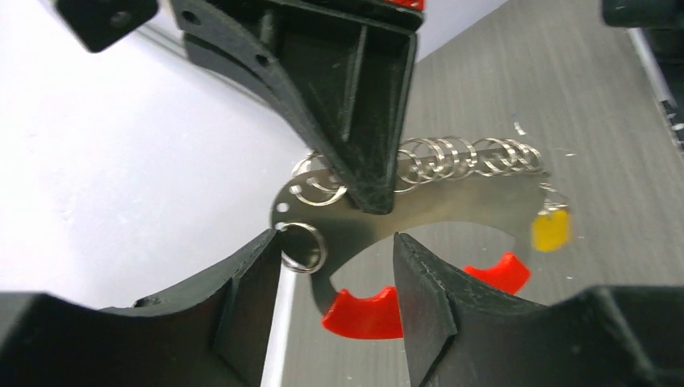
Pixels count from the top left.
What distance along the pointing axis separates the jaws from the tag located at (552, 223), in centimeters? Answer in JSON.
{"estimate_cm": 2.9}
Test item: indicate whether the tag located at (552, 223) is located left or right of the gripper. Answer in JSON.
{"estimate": "right"}
